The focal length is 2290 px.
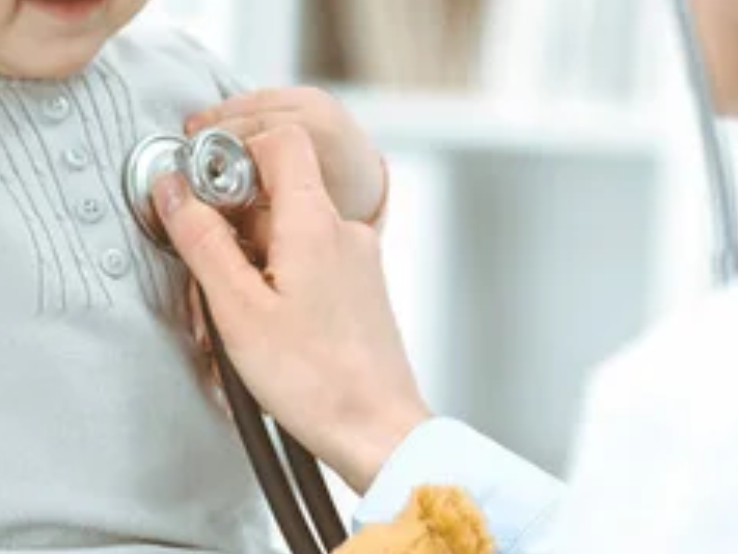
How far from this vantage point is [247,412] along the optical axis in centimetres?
125

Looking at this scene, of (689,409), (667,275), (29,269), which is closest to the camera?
(689,409)

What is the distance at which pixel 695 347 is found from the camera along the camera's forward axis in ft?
2.63

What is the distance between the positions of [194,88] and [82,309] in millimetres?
197

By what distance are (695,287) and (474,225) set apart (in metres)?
0.54

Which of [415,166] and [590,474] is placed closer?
[590,474]

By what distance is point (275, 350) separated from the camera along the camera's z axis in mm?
1231

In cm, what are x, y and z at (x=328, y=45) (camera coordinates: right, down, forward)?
(-5, -31, 304)

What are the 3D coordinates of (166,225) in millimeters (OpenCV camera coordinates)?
(-110, -28, 1239)

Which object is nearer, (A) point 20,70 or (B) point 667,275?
(A) point 20,70

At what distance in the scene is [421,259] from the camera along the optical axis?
3062 mm

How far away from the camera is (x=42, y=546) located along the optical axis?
1.22 m

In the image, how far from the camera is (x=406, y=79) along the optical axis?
9.82 ft

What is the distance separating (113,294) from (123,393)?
53 millimetres

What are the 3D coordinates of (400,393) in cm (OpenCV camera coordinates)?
(2, 7, 128)

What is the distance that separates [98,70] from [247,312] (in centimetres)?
17

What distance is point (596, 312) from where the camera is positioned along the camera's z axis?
3.42m

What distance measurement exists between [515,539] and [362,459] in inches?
3.7

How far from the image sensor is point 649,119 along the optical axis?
2.93 m

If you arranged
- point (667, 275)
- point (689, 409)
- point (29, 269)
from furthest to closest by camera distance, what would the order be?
point (667, 275), point (29, 269), point (689, 409)

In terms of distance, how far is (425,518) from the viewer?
114 centimetres

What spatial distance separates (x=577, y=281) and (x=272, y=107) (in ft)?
6.90

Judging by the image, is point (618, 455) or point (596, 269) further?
point (596, 269)
